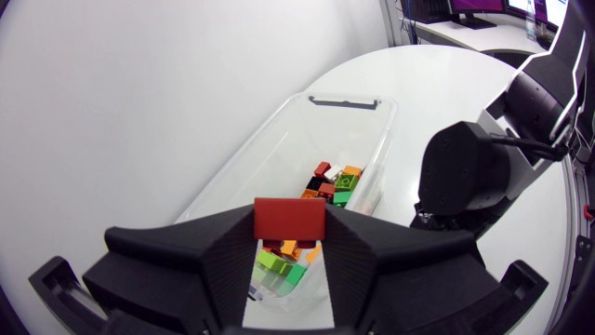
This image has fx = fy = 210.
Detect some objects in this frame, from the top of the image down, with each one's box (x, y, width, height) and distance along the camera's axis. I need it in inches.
- clear plastic bin: [177, 93, 220, 218], 13.6 in
- green toy block: [335, 174, 23, 18], 14.1 in
- green toy block: [333, 192, 19, 16], 12.4 in
- orange toy block: [281, 240, 16, 16], 12.3 in
- green toy block: [257, 249, 29, 24], 10.8 in
- green toy block: [285, 264, 21, 21], 10.9 in

